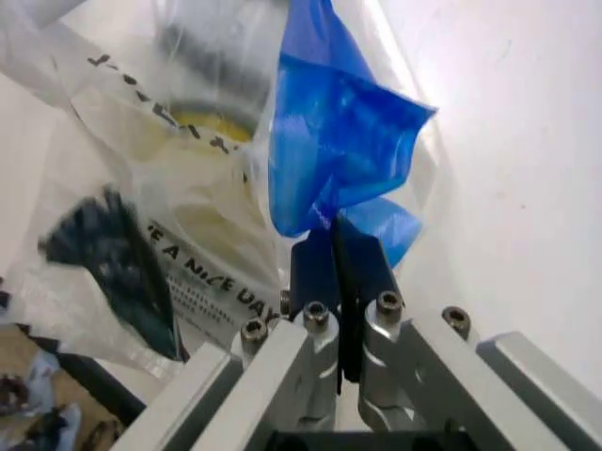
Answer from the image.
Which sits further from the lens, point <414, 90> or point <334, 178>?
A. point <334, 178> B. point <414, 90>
B. point <414, 90>
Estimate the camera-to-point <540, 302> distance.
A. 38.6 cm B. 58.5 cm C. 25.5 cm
C. 25.5 cm
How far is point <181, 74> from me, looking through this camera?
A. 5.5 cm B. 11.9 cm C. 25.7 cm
C. 25.7 cm
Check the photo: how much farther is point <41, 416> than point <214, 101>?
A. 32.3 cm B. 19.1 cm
B. 19.1 cm
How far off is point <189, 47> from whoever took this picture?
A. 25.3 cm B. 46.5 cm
A. 25.3 cm
